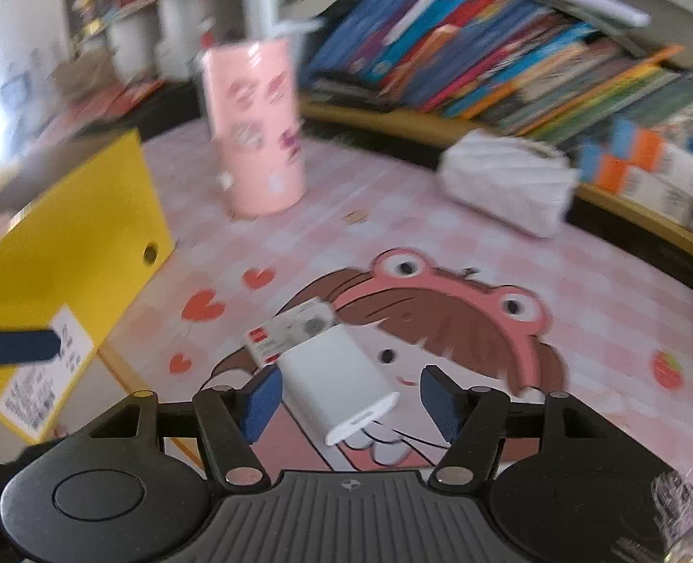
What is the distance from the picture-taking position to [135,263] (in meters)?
0.252

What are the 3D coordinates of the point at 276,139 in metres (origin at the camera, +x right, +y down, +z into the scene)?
(-0.060, -0.122, 0.285)

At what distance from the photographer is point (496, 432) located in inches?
2.69

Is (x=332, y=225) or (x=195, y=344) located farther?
(x=332, y=225)

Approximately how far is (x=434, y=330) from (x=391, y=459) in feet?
0.295

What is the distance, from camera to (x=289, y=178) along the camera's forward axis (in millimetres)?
318

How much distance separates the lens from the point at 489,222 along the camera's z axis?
0.309m

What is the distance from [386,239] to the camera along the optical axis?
0.292 meters

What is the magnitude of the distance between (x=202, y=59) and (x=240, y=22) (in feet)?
2.375

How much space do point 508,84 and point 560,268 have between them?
238 millimetres

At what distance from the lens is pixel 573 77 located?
29.2 cm

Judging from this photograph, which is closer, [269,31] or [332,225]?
[332,225]

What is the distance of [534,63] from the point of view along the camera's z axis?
12.11 inches

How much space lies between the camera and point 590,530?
3.5cm

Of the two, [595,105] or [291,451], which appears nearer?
[291,451]

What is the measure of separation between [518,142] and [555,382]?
239mm

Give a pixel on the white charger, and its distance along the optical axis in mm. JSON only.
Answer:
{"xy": [335, 381], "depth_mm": 167}

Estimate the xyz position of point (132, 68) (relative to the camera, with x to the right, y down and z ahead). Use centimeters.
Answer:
(-69.0, -69.1, 85.1)
